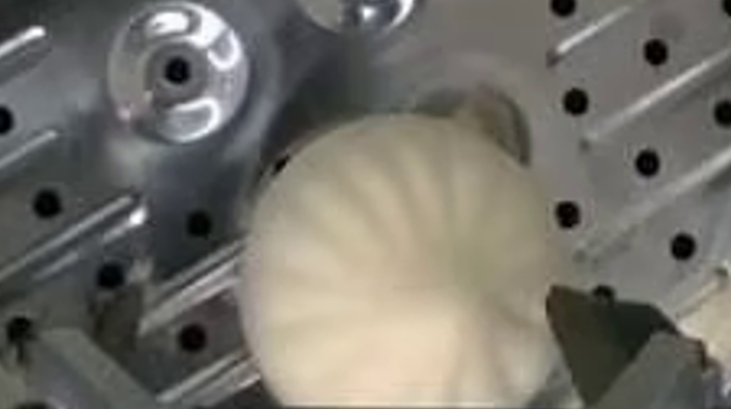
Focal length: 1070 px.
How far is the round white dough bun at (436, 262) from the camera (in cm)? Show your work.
Real size ~ 7.0 cm
Edges: (245, 262), (563, 262)
Apparent size = 563 - 245 = 318 px
Depth = focal length * real size / apparent size = 1070 * 7.0 / 318 = 23.6 cm
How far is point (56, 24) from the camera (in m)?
0.26
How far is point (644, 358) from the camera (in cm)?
17.9
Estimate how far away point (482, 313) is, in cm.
21.5
